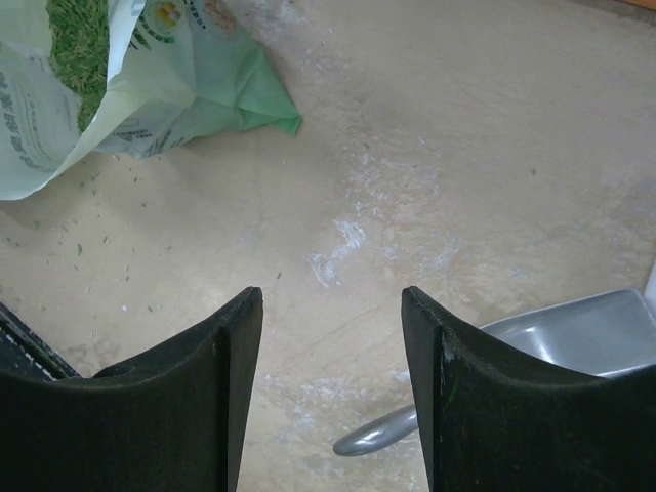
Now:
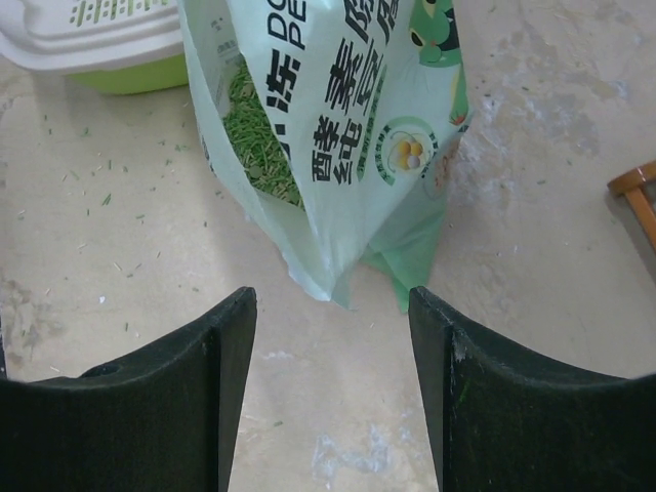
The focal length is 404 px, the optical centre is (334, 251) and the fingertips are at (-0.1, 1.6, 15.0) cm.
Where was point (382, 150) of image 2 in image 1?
[148, 25]
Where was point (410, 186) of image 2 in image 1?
[188, 33]
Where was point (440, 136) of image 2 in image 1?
out of view
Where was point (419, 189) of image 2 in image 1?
[210, 37]
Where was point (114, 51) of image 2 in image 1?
out of view
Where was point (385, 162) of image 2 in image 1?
[157, 31]
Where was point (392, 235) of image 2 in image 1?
[224, 83]
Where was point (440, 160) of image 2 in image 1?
[204, 7]
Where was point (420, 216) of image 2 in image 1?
[237, 59]
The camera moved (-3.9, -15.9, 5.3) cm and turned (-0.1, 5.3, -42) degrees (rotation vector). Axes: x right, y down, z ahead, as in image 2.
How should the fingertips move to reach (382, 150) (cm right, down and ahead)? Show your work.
Same point in image 1: (148, 25)
Lens distortion: small
With the camera's turn undone = (148, 25) rotated by (0.1, -5.3, 42) degrees = (313, -63)
Shift in y = -63 − 150 = -213 px
Pixels from centre = -63 − 251 = -314 px
Depth = (focal length × move down − pixels from centre × move ahead) / shift = (404 × (-15.9) − (-314) × 5.3) / (-213) = (-6423.6 − (-1664.2)) / (-213) = -4759.4 / (-213) = 22.3 cm
Right of the camera = (x − centre x) × depth / focal length = (382 − 334) × 22.3 / 404 = 2.6 cm
Down from the camera = (y − centre y) × depth / focal length = (150 − 251) × 22.3 / 404 = -5.6 cm
Offset = (right, down, depth) − fingertips = (2.6, -5.6, 22.3) − (-0.1, 1.6, 15.0) = (2.7, -7.2, 7.3) cm
Would closing now pinch that exact spot? no
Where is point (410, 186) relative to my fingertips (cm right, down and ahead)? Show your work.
Same point in image 1: (188, 33)
Lens distortion: small
With the camera's turn undone = (188, 33) rotated by (0.1, -5.3, 42) degrees = (338, -27)
Shift in y = -27 − 186 = -213 px
Pixels from centre = -27 − 251 = -278 px
Depth = (focal length × move down − pixels from centre × move ahead) / shift = (404 × (-15.9) − (-278) × 5.3) / (-213) = (-6423.6 − (-1473.4)) / (-213) = -4950.2 / (-213) = 23.2 cm
Right of the camera = (x − centre x) × depth / focal length = (410 − 334) × 23.2 / 404 = 4.4 cm
Down from the camera = (y − centre y) × depth / focal length = (186 − 251) × 23.2 / 404 = -3.7 cm
Offset = (right, down, depth) − fingertips = (4.4, -3.7, 23.2) − (-0.1, 1.6, 15.0) = (4.5, -5.3, 8.2) cm
Would closing now pinch that exact spot? no
